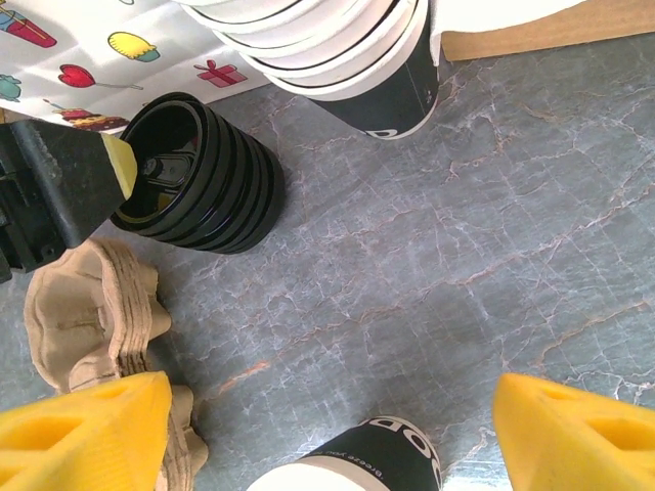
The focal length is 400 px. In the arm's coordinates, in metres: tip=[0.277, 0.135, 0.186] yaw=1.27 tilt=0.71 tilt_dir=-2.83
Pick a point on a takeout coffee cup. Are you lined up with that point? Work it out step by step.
Takeout coffee cup: at (383, 454)
Where the gripper would land, going straight down: (455, 326)
Gap right in the picture ≈ -0.025 m
Gap up in the picture ≈ -0.056 m
Picture right, in the arm's axes = (cos(yaw), sin(yaw)) = (cos(1.27), sin(1.27)) = (0.296, 0.955)
Picture up, in the arm's axes = (-sin(yaw), cos(yaw)) = (-0.955, 0.296)
Move = gap right × picture right + gap up × picture up = -0.025 × (0.296, 0.955) + (-0.056) × (-0.955, 0.296) = (0.046, -0.040) m
New position = tip + move = (0.277, 0.135) + (0.046, -0.040) = (0.323, 0.095) m
Length of the move = √(0.046² + (-0.040)²) = 0.061 m
Lined up (within 0.02 m)? 0.061 ≥ 0.02, so no
